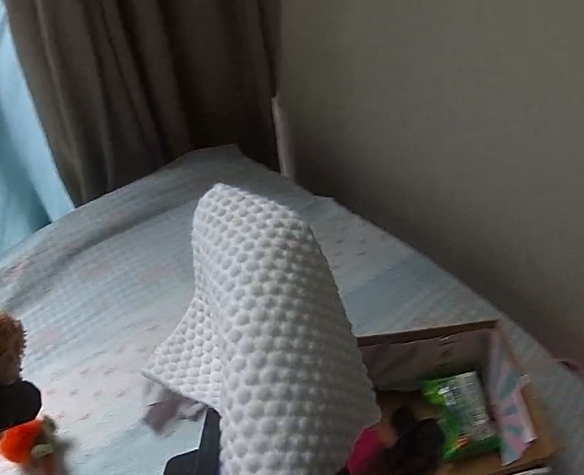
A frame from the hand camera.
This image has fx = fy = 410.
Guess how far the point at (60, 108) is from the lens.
About 719 millimeters.
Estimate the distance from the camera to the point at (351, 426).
The point at (351, 426) sits about 86 millimeters away.
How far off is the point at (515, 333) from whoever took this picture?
Estimated at 518 millimeters.
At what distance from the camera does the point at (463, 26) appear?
528 millimeters, roughly.
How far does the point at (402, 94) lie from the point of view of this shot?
690 millimeters or so.
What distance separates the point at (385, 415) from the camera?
The camera is 418 millimeters from the point at (385, 415).
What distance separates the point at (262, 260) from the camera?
Estimated at 99 millimeters.
